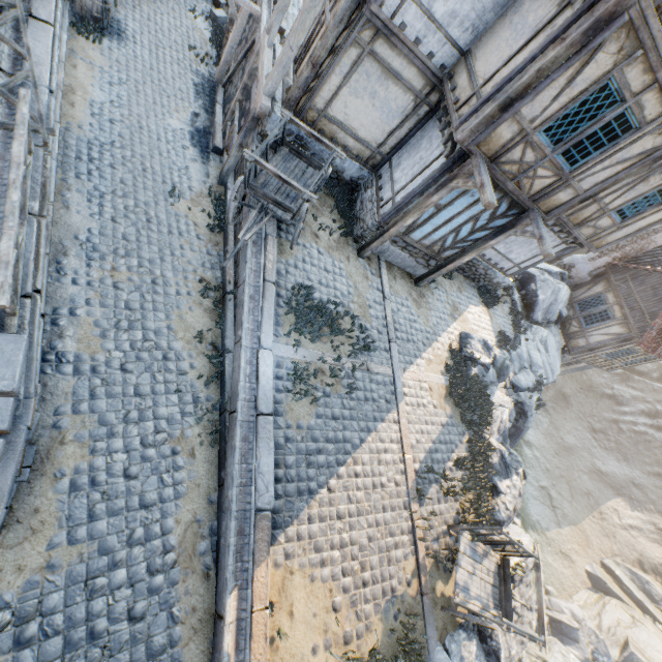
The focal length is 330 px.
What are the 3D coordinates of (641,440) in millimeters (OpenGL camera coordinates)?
(32926, -11560, -35062)

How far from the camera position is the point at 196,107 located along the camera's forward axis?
12.6 metres

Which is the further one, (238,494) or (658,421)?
(658,421)

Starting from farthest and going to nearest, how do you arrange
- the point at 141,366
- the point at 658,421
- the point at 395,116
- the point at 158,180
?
the point at 658,421, the point at 158,180, the point at 395,116, the point at 141,366

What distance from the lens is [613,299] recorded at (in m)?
17.6

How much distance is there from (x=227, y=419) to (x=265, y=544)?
241 centimetres

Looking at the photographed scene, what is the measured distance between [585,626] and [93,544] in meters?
32.3

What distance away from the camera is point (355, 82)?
8.17 m

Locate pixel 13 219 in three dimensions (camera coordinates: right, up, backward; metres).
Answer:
(-4.06, 1.43, -4.24)

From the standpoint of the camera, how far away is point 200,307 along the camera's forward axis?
8211 mm

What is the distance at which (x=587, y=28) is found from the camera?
5441 millimetres

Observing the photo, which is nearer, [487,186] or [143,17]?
[487,186]

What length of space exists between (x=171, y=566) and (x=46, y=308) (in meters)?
5.19

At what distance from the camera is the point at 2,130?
5574mm

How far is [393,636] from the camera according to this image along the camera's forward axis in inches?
260

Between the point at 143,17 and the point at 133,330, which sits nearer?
the point at 133,330

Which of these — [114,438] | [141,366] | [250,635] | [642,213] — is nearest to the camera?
[250,635]

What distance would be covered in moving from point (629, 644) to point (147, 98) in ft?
135

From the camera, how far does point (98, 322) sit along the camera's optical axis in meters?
6.71

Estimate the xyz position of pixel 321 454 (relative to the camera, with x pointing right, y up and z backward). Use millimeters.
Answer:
(-210, -2636, -7059)

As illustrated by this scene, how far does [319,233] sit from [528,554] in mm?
9692

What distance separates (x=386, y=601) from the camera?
6773 mm

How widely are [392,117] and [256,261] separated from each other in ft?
18.2
